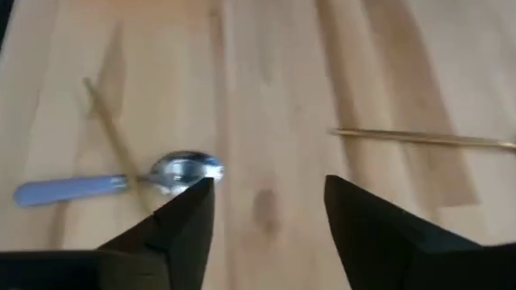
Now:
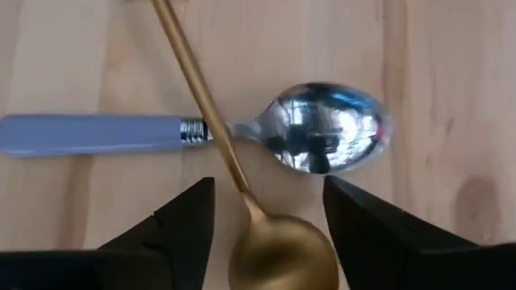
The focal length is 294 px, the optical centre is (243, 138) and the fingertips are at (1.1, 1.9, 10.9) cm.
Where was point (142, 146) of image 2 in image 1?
[94, 192]
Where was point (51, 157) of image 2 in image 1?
[46, 203]
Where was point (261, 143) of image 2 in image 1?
[155, 184]
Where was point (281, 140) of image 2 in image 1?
[166, 181]
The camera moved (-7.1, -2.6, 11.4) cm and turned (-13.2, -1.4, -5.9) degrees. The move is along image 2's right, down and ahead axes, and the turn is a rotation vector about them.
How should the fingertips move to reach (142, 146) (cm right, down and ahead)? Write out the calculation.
In image 1: (94, 192)
Lens distortion: small
Without the rotation = (94, 192) rotated by (13.2, 1.4, 5.9) degrees = (103, 109)
Parallax in x = 103 - 142 = -39 px
Pixels from centre = 103 - 243 = -140 px
Depth = (focal length * move right - pixels from centre * move ahead) / parallax = (294 * (-7.1) - (-140) * 11.4) / (-39) = (-2087.4 - (-1596)) / (-39) = -491.4 / (-39) = 12.6 cm
Right of the camera = (x - centre x) * depth / focal length = (142 - 243) * 12.6 / 294 = -4.3 cm
Down from the camera = (y - centre y) * depth / focal length = (146 - 138) * 12.6 / 294 = 0.3 cm
From the fingertips = (right, down, depth) - fingertips = (-4.3, 0.3, 12.6) - (1.1, 1.9, 10.9) = (-5.4, -1.6, 1.7) cm
Between the fingers? no
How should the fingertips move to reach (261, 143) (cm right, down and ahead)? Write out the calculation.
In image 1: (155, 184)
Lens distortion: small
Without the rotation = (155, 184) rotated by (13.2, 1.4, 5.9) degrees = (163, 107)
Parallax in x = 163 - 261 = -98 px
Pixels from centre = 163 - 243 = -80 px
Depth = (focal length * move right - pixels from centre * move ahead) / parallax = (294 * (-7.1) - (-80) * 11.4) / (-98) = (-2087.4 - (-912)) / (-98) = -1175.4 / (-98) = 12.0 cm
Right of the camera = (x - centre x) * depth / focal length = (261 - 243) * 12.0 / 294 = 0.7 cm
Down from the camera = (y - centre y) * depth / focal length = (143 - 138) * 12.0 / 294 = 0.2 cm
From the fingertips = (right, down, depth) - fingertips = (0.7, 0.2, 12.0) - (1.1, 1.9, 10.9) = (-0.4, -1.7, 1.1) cm
Between the fingers? no
